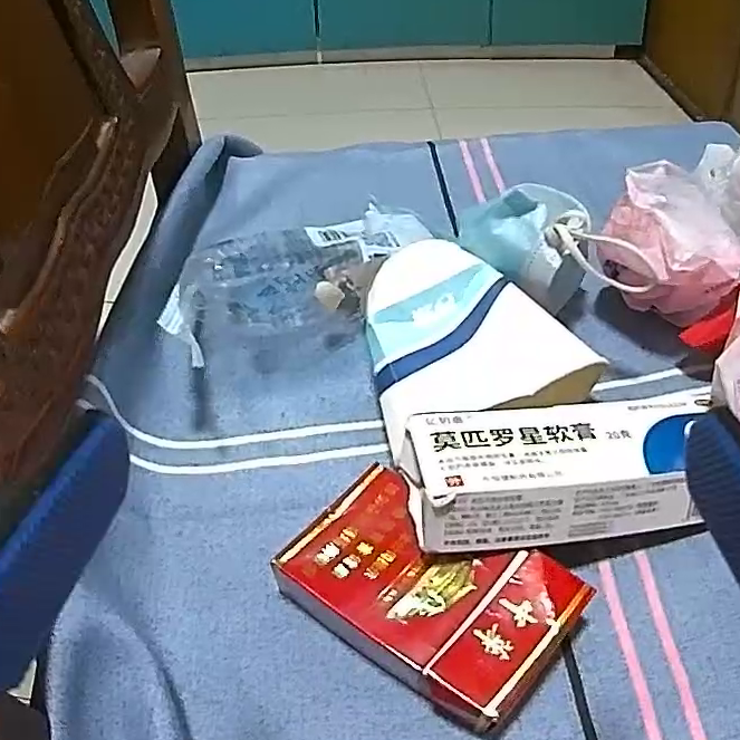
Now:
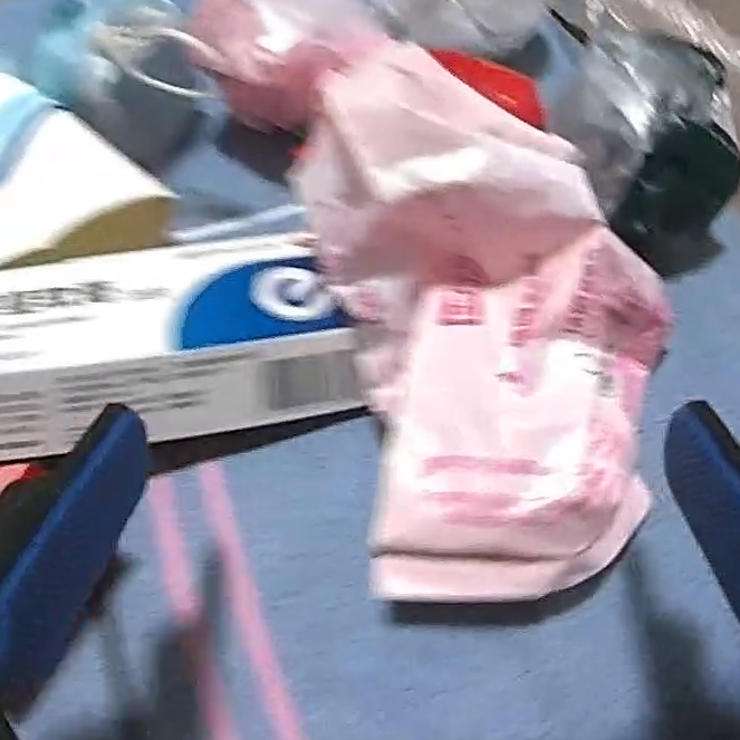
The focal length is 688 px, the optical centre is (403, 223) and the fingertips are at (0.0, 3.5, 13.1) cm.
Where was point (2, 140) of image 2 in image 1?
[469, 302]
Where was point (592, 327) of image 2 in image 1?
out of view
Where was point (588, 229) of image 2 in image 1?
out of view
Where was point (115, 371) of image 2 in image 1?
[614, 487]
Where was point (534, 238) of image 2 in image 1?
out of view
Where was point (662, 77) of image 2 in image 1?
out of view
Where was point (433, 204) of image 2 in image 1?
out of view
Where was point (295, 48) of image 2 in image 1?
[692, 259]
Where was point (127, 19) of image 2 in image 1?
[566, 219]
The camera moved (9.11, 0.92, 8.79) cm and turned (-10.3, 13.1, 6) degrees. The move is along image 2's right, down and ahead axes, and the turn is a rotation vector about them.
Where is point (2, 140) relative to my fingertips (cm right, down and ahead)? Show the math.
Same point in image 1: (469, 302)
Lens distortion: too large to triangulate
Depth ≈ 19.4 cm
Right of the camera ≈ -13.0 cm
Down from the camera ≈ -2.7 cm
From the fingertips = (right, down, depth) - fingertips = (-13.0, -2.7, 19.4) - (0.0, 3.5, 13.1) = (-13.0, -6.2, 6.3) cm
Is that point where the fingertips would close? no
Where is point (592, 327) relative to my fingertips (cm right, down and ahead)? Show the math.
Same point in image 1: out of view, so can't triangulate
Depth ≈ 14.4 cm
Right of the camera ≈ 4.1 cm
Down from the camera ≈ 2.3 cm
From the fingertips = (right, down, depth) - fingertips = (4.1, 2.3, 14.4) - (0.0, 3.5, 13.1) = (4.1, -1.2, 1.3) cm
Is that point where the fingertips would close? no
